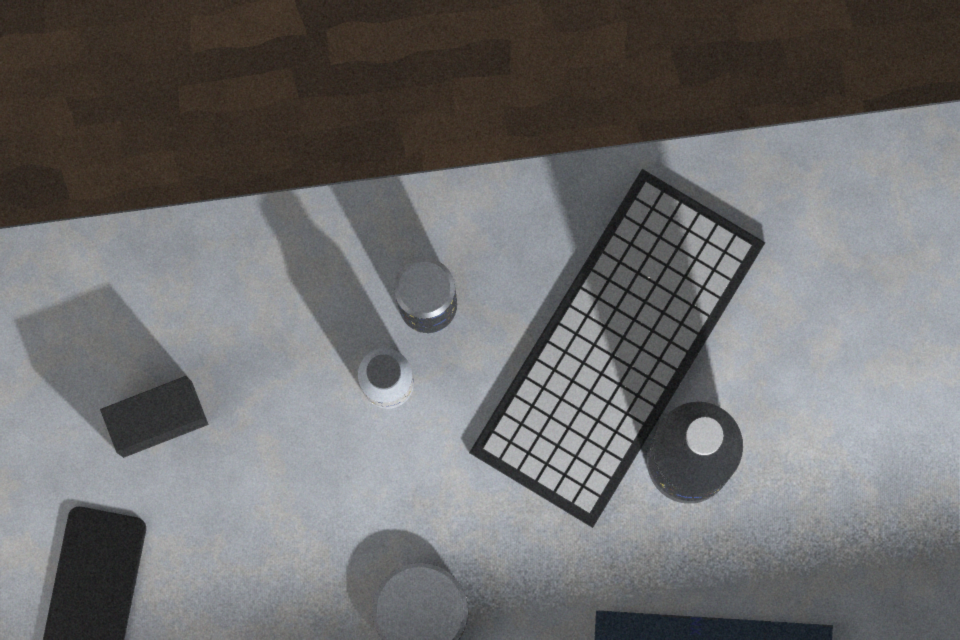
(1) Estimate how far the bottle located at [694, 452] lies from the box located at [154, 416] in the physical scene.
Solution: 1.7 feet
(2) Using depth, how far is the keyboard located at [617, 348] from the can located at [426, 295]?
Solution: 0.7 feet
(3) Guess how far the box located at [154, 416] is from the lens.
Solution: 11.3 feet
